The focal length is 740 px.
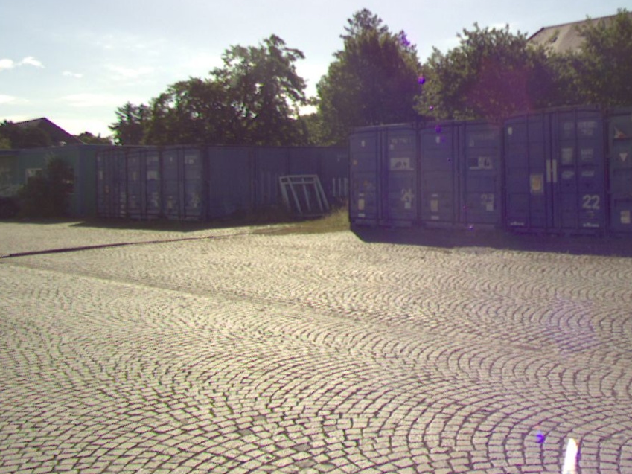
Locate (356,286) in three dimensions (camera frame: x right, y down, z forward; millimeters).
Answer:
(549, 625, 9994)

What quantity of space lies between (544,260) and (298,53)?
56176 mm

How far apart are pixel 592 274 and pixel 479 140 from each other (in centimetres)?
715

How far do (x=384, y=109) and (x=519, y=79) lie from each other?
660 inches

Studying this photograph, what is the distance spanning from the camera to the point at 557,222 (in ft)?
49.0

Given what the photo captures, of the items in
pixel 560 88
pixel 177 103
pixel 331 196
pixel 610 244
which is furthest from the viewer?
pixel 177 103

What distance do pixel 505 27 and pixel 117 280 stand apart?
3282 cm

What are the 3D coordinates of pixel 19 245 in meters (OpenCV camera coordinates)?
(-7.49, 0.14, 20.98)

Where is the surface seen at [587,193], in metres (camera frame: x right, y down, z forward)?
(5.47, -0.83, 14.36)

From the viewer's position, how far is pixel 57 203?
111 ft

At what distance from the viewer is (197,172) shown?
25.3m

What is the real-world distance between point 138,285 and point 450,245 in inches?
235

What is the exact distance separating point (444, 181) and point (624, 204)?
459 cm

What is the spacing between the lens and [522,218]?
51.3ft

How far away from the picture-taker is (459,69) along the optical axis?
38.9 meters

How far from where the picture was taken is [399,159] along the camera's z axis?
60.2 ft

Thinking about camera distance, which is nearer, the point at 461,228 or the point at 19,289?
the point at 19,289

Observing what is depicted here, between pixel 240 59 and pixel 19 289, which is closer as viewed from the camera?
pixel 19 289

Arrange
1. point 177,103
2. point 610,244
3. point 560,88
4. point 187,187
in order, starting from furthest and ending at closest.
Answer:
point 177,103 > point 560,88 > point 187,187 > point 610,244

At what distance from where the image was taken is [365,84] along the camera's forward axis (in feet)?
179

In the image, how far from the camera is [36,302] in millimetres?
9970

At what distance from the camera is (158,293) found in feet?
35.3

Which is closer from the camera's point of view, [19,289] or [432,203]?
[19,289]
